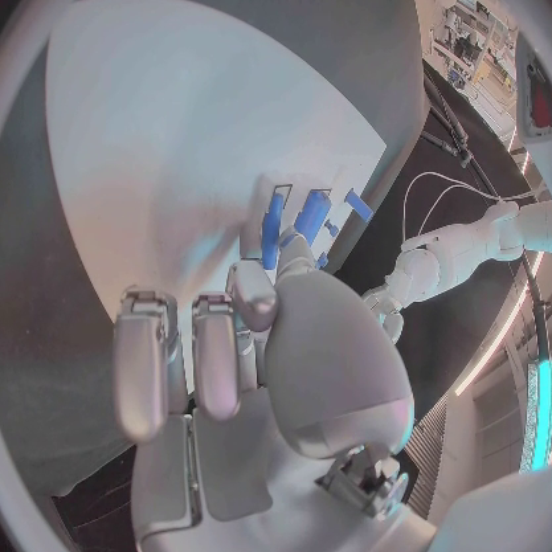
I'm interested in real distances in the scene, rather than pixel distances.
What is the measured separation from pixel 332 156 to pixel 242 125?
0.365ft

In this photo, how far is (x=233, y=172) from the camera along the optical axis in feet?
0.32

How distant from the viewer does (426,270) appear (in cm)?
28.2

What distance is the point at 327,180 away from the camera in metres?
0.18

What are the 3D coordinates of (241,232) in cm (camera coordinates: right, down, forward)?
(-2.7, -2.7, 13.7)

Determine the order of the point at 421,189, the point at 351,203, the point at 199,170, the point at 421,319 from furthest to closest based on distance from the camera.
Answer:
the point at 421,319 → the point at 421,189 → the point at 351,203 → the point at 199,170

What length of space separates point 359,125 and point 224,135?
6.17 inches

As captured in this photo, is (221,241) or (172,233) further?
(221,241)

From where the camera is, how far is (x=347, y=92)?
11.3 cm

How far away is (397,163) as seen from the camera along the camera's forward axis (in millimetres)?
408

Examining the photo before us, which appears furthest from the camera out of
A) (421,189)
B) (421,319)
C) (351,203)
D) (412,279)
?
(421,319)

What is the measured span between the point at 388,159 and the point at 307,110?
326 mm

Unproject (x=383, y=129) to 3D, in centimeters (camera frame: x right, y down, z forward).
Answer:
(15.7, -17.6, 20.0)

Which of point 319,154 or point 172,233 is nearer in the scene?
point 172,233

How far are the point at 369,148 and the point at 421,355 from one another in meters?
1.00

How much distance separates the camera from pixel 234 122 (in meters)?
0.08

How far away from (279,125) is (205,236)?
75 millimetres

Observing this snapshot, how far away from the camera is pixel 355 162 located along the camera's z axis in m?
0.20

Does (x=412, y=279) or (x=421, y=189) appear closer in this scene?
(x=412, y=279)

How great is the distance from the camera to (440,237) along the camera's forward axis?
277 millimetres

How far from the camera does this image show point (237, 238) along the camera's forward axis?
0.14m

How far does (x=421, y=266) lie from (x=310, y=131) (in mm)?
331

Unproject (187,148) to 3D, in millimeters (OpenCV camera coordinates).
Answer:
(-42, -48, 70)
